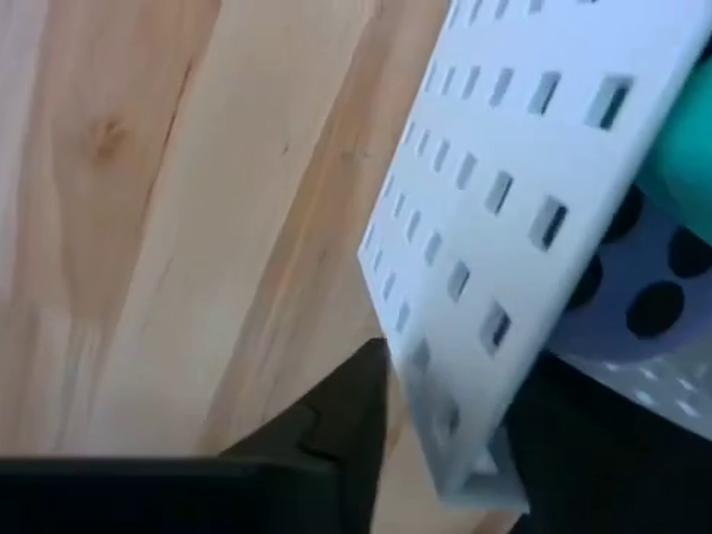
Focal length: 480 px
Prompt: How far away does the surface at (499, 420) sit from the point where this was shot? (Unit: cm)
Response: About 7.4cm.

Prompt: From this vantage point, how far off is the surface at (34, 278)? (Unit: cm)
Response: About 18.5cm.

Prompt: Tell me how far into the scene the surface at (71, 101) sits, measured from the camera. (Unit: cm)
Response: About 16.3cm.

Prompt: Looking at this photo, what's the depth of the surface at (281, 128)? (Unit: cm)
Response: About 17.3cm.

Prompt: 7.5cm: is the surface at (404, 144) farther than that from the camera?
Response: Yes.

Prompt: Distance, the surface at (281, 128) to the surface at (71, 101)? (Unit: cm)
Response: About 6.6cm.

